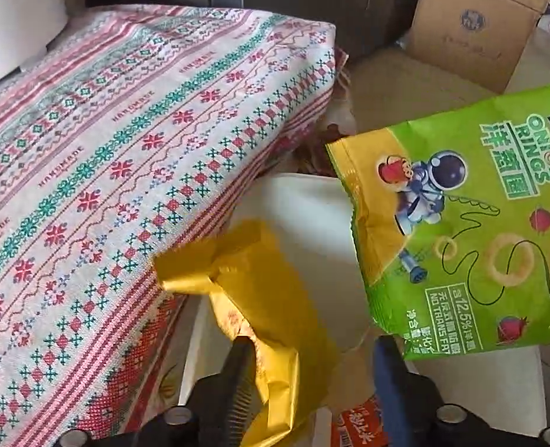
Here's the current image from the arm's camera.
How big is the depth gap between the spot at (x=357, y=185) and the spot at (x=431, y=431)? 12.8 cm.
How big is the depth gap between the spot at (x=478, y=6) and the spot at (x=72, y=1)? 20.4 cm.
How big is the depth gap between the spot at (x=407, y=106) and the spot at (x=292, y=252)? 47.2 cm.
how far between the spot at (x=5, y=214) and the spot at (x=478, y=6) 109.7 cm
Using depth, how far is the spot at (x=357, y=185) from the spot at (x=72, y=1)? Around 73.9 cm.
